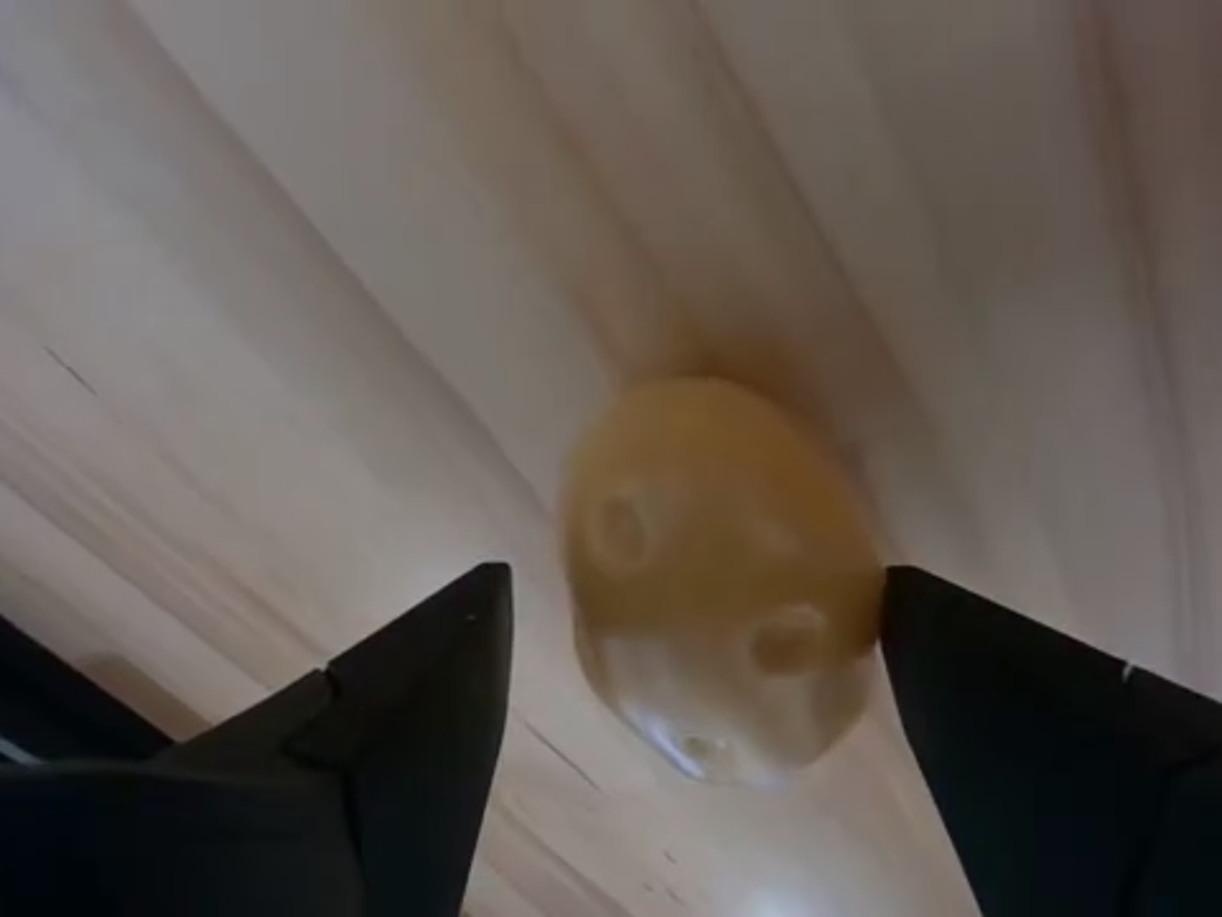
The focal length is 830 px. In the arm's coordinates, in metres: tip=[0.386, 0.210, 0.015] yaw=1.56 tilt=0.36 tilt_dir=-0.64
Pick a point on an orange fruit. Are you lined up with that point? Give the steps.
Orange fruit: at (716, 574)
Going straight down, the gripper lands at: (708, 610)
Gap right in the image ~ 0.001 m
Gap up in the image ~ 0.013 m
Image right, in the arm's axes = (cos(yaw), sin(yaw)) = (cos(1.56), sin(1.56)) = (0.011, 1.000)
Image up, in the arm's axes = (-sin(yaw), cos(yaw)) = (-1.000, 0.011)
Move = gap right * image right + gap up * image up = 0.001 * (0.011, 1.000) + 0.013 * (-1.000, 0.011) = (-0.013, 0.001) m
Target = tip + move = (0.386, 0.210) + (-0.013, 0.001) = (0.373, 0.211) m
Length of the move = sqrt((-0.013)**2 + 0.001**2) = 0.013 m
Lined up (within 0.02 m)? 0.013 < 0.02, so yes
